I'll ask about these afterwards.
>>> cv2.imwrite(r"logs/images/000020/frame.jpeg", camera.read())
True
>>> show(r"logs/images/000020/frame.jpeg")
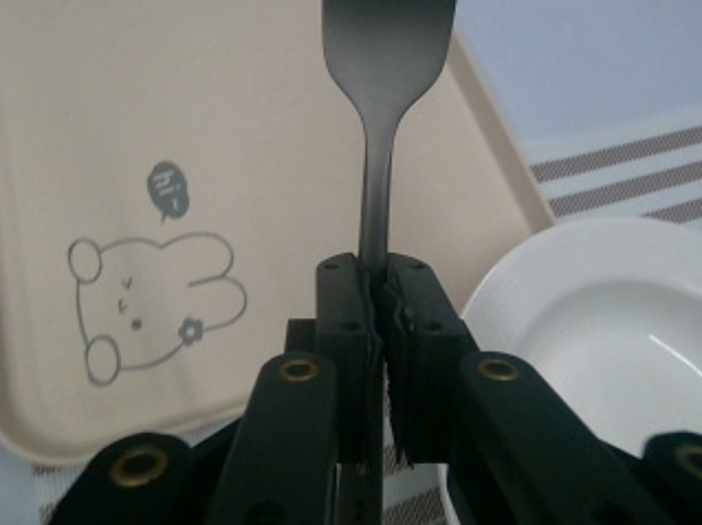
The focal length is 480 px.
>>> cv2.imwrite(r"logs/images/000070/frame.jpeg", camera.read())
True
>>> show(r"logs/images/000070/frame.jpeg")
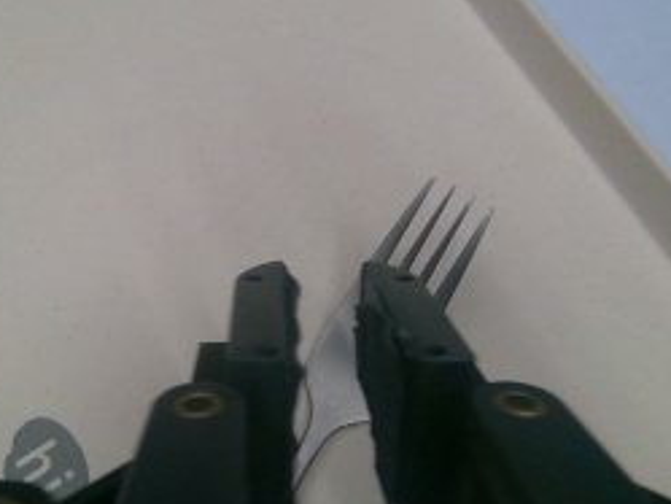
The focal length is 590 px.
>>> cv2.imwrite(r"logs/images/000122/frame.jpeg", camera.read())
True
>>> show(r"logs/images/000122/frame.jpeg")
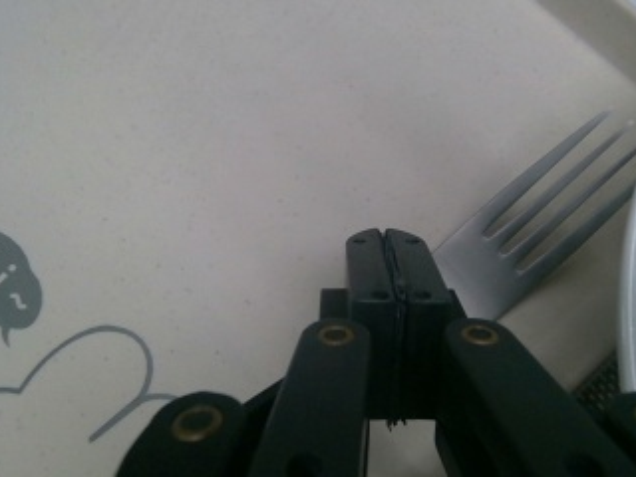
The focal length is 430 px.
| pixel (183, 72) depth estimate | 14 cm. |
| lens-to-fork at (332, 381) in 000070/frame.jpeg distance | 15 cm. |
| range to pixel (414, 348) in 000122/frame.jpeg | 8 cm. |
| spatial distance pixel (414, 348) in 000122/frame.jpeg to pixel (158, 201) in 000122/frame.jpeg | 9 cm. |
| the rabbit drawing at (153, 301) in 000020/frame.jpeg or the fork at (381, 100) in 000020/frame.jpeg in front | The fork. |
